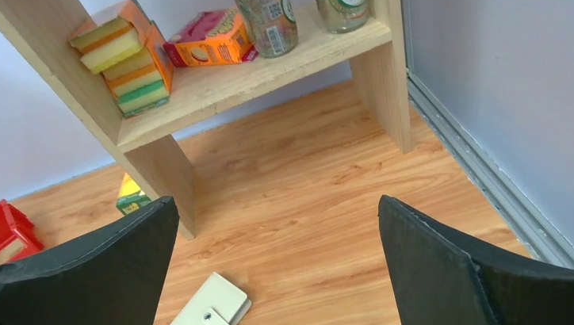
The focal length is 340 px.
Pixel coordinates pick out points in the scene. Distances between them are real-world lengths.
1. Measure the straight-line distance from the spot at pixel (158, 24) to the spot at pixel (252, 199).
15.1 inches
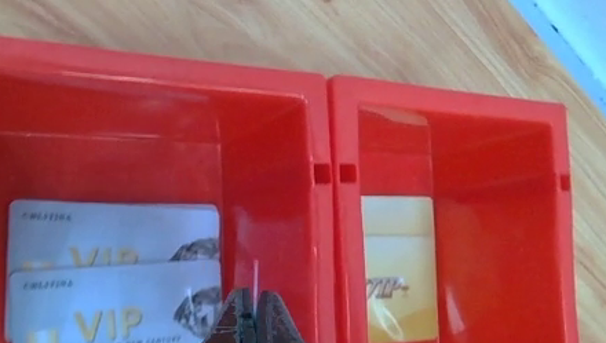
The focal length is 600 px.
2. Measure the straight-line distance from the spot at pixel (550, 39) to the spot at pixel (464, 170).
6.1 inches
